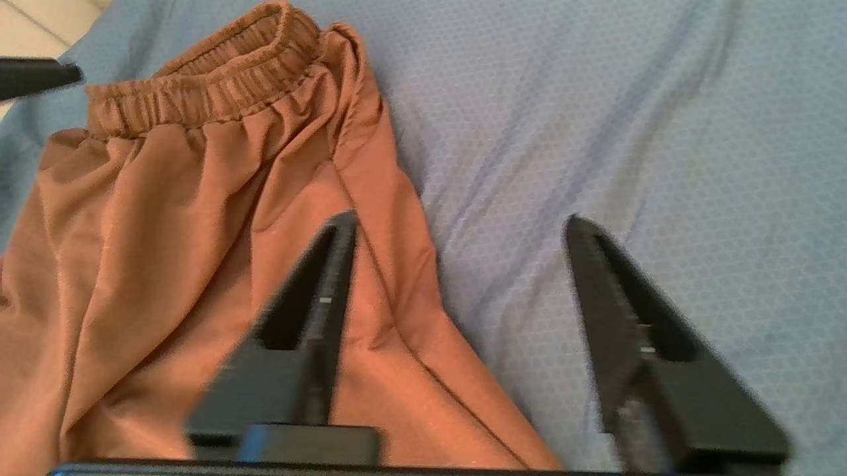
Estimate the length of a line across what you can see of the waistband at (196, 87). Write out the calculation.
Actual size ≈ 18.4 cm
Edges: (94, 136), (318, 29)
Apparent size = √((318 − 94)² + (136 − 29)²) = 248 px
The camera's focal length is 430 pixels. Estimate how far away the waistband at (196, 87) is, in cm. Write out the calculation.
Depth = focal length × actual size / apparent size = 430 × 18.4 / 248 = 31.9 cm
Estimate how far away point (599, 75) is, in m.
0.306
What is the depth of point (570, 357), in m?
0.262
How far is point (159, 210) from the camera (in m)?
0.299
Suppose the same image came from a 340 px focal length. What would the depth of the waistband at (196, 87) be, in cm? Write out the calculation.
Depth = focal length × actual size / apparent size = 340 × 18.4 / 248 = 25.2 cm
